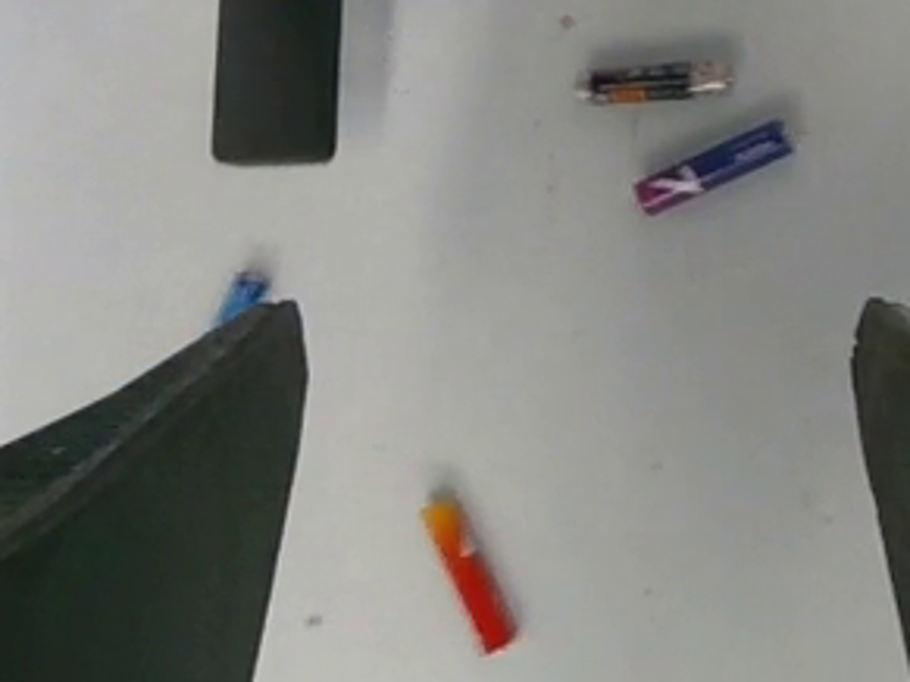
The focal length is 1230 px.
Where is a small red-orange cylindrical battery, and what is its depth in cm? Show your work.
Location: (442, 511)
Edges: (435, 496), (502, 647)
Span in the image = √((502 − 435)² + (647 − 496)²) = 165 px
True span ≈ 4.5 cm
Depth = focal length × true span / span in the image = 1230 × 4.5 / 165 = 33.5 cm
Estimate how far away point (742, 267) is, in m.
0.33
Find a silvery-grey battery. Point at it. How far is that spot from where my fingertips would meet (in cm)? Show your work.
Where the fingertips would meet: pixel (576, 328), depth ≈ 14.9 cm
Silvery-grey battery: pixel (667, 79), depth ≈ 33.2 cm
Forward = object depth − fingertip depth = 33.2 − 14.9 = 18.3 cm
Right of the fingertips ≈ 2.3 cm
Down from the fingertips ≈ -4.6 cm
Distance = √(forward² + right² + down²) = √(18.3² + 2.3² + (-4.6)²) = 19.0 cm
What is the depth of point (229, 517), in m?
0.12
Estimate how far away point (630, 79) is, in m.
0.34
